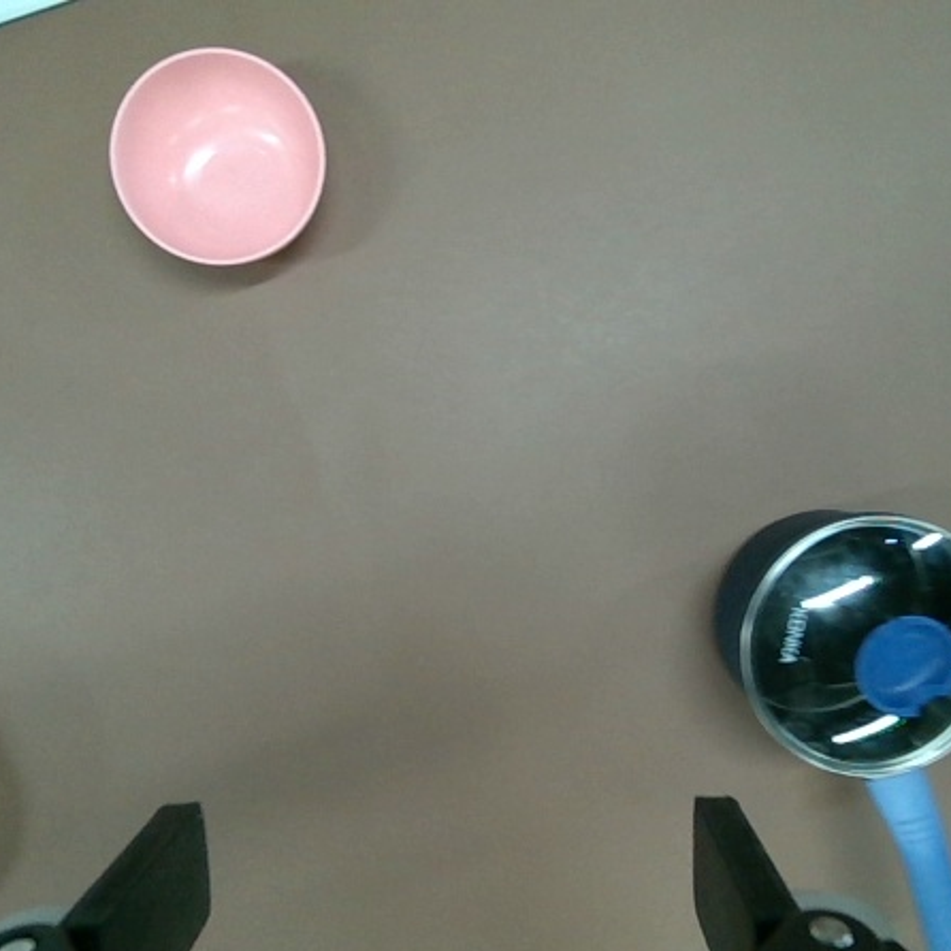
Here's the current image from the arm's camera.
Can you tell how far the pink bowl is from the camera? Approximately 56.4 cm
Can you tell how far the dark pot is from the camera? Approximately 48.4 cm
Does the pink bowl measure less than 30 cm from side to side? (yes/no) Yes
